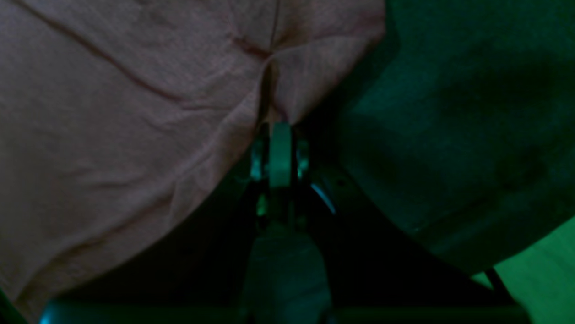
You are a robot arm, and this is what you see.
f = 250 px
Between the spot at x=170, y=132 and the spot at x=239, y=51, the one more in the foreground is the spot at x=239, y=51.
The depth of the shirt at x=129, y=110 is 19.1 cm.
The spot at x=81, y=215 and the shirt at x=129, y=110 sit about 13.7 cm from each other.
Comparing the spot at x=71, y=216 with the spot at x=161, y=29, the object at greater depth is the spot at x=71, y=216.
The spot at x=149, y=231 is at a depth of 22.9 cm.
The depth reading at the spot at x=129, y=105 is 19.0 cm.
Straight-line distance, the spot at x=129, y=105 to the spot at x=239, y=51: 10.2 cm.
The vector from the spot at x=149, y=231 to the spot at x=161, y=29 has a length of 17.1 cm.
